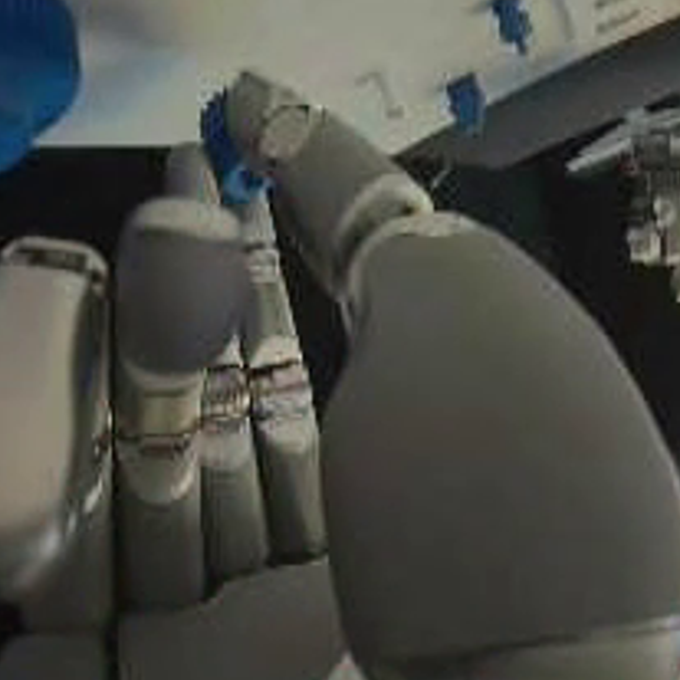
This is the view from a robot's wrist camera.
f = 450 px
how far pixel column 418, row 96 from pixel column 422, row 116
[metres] about 0.040 metres
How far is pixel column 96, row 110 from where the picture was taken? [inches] about 5.1 inches
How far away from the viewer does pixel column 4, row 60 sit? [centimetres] about 6.7 centimetres
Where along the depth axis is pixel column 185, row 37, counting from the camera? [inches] about 4.5 inches
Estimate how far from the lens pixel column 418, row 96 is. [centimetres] about 24.1 centimetres
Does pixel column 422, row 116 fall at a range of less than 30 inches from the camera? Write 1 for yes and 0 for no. 1
